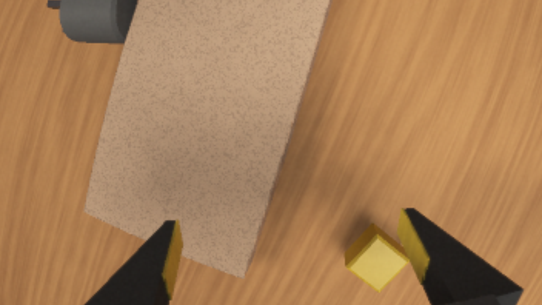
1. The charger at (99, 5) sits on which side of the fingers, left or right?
left
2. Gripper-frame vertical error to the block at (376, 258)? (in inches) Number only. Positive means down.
+1.7
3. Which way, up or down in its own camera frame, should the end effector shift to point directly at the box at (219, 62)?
up
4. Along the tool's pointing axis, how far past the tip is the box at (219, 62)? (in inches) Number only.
2.9
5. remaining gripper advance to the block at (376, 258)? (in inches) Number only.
1.0
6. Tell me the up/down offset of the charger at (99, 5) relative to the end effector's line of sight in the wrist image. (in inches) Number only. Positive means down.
-3.0
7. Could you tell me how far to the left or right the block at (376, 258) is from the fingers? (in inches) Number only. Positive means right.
+1.8
